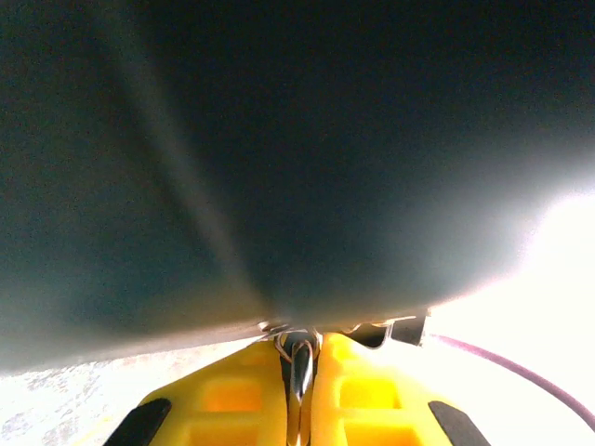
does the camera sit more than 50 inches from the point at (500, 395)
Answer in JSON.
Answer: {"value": false}
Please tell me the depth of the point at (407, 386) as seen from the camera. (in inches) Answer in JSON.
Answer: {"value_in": 2.7}
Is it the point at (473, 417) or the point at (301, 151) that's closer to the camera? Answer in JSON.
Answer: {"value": "point at (301, 151)"}
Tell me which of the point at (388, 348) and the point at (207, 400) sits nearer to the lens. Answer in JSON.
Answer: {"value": "point at (207, 400)"}
